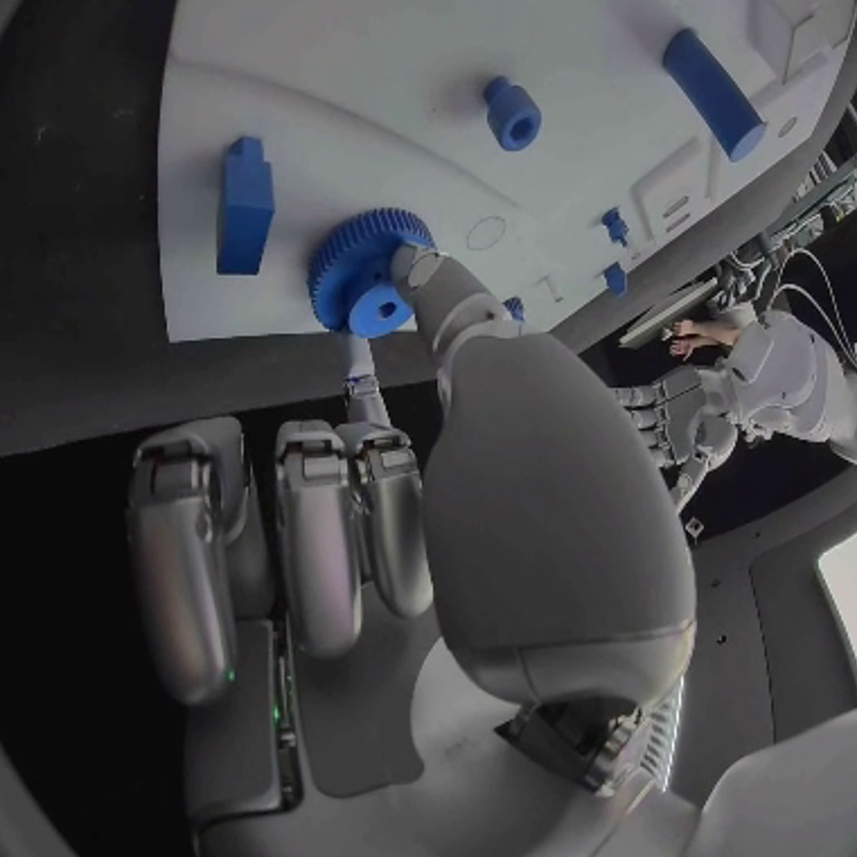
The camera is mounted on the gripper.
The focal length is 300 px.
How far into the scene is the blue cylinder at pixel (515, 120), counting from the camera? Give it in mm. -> 63 mm
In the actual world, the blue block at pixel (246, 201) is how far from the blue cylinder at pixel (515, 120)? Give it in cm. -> 6.7 cm
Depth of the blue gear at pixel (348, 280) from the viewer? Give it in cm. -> 12.1 cm
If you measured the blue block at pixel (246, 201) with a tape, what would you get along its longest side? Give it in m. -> 0.031 m
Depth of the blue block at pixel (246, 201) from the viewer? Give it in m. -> 0.058 m
